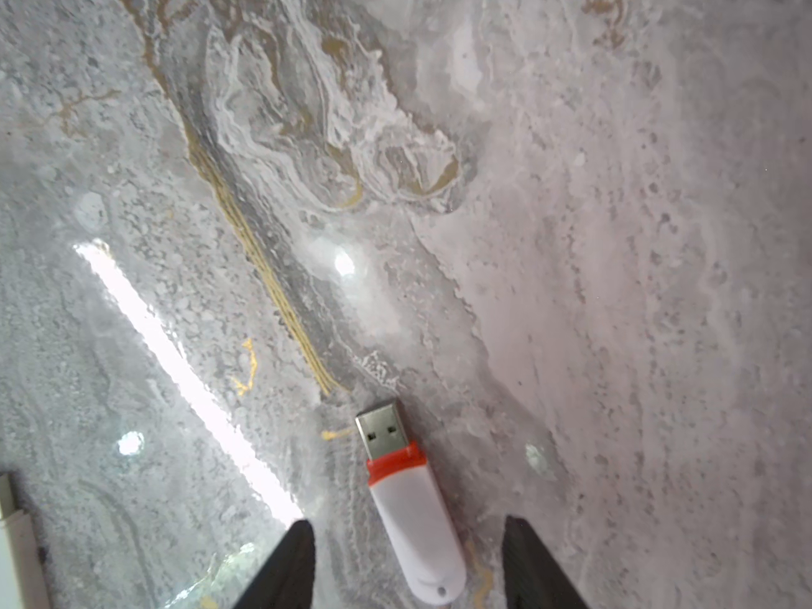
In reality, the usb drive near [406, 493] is 2 centimeters wide.
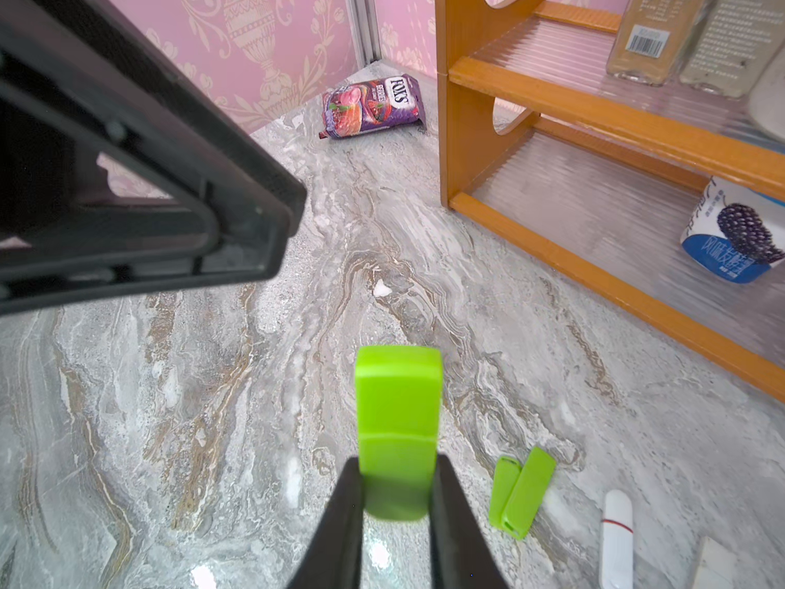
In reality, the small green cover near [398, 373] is 2 centimeters wide.
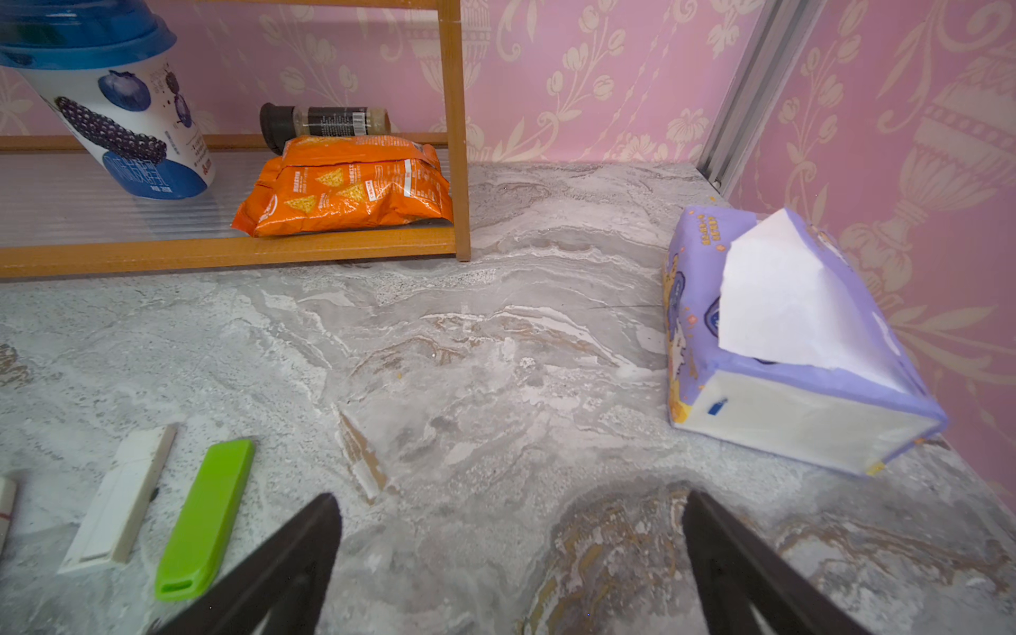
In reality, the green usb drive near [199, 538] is 2 centimeters wide.
